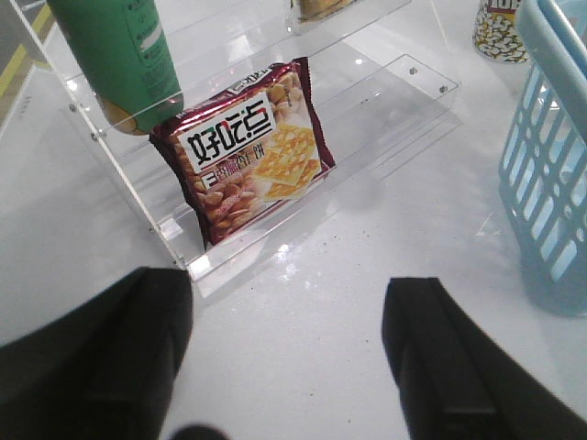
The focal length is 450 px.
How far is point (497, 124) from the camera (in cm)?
49.5
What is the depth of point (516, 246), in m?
0.403
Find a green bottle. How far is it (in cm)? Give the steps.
Pixel: (115, 37)
Edge pixels: (85, 72), (163, 33)
Apparent span = √((163 − 85)² + (72 − 33)²) = 87 px
Physical span ≈ 6.3 cm
Depth = focal length × physical span / apparent span = 450 × 6.3 / 87 = 32.6 cm
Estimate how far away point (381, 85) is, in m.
0.545
